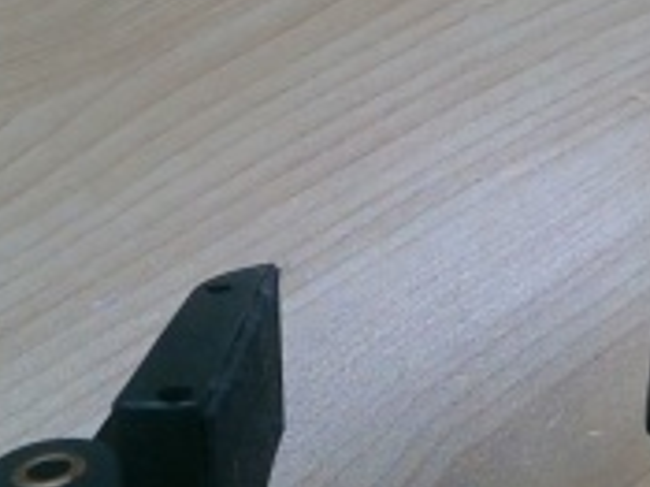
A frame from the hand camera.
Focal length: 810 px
Depth reading at the point at (31, 329)?
1: 1.264 meters
2: 0.158 meters
3: 0.316 meters
4: 0.632 meters
2: 0.158 meters
Depth reading at the point at (295, 321)?
1: 0.036 meters
2: 0.156 meters
3: 0.075 meters
2: 0.156 meters
Depth reading at the point at (120, 228)?
1: 0.170 meters
2: 0.251 meters
1: 0.170 meters
Depth reading at the point at (31, 358)?
1: 0.154 meters
2: 0.271 meters
3: 0.839 meters
4: 0.477 meters
1: 0.154 meters
Depth reading at the point at (280, 39)?
1: 0.403 meters
2: 0.200 meters
3: 0.050 meters
4: 0.100 meters
2: 0.200 meters
Depth reading at the point at (559, 124)?
1: 0.322 meters
2: 0.181 meters
2: 0.181 meters
distance from camera to the point at (507, 291)?
1: 0.074 meters
2: 0.035 meters
3: 0.157 meters
3: 0.157 meters
Between the point at (507, 291) and the point at (559, 124), how far is it?
1: 0.028 meters
2: 0.047 meters
3: 0.079 meters
4: 0.017 meters
2: 0.047 meters
